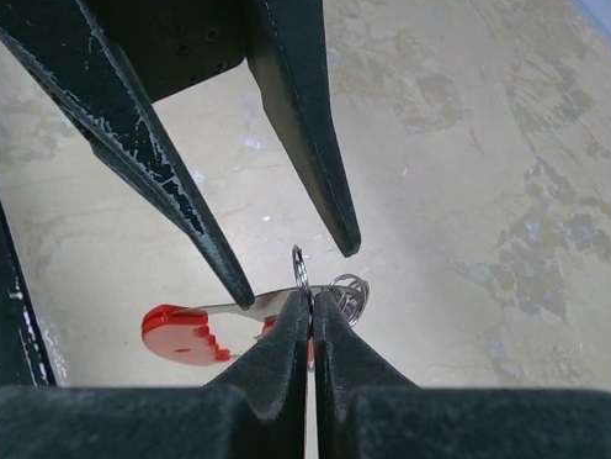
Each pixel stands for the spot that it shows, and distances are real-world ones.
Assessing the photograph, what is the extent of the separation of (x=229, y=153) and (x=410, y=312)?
243 mm

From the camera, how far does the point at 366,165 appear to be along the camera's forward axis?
1.661 ft

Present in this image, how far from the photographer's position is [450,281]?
45.6 cm

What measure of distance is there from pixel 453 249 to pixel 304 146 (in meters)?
0.372

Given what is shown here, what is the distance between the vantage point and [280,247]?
18.31 inches

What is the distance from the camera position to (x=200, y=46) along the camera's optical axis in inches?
6.02

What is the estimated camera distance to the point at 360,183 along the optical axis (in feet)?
1.632

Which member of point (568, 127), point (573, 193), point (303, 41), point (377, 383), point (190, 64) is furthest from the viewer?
point (568, 127)

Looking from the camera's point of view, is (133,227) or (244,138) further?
(244,138)

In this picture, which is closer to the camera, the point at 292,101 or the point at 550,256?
the point at 292,101

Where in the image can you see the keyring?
(354, 284)

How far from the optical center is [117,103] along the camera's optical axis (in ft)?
0.358

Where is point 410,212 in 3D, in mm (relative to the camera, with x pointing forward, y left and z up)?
(485, -106, 16)

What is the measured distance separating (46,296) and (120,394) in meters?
0.464

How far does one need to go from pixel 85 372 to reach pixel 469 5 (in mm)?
596

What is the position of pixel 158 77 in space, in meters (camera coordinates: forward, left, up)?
(0.156, 0.047, 0.048)

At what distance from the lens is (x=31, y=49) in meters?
0.099

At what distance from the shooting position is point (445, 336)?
1.425ft
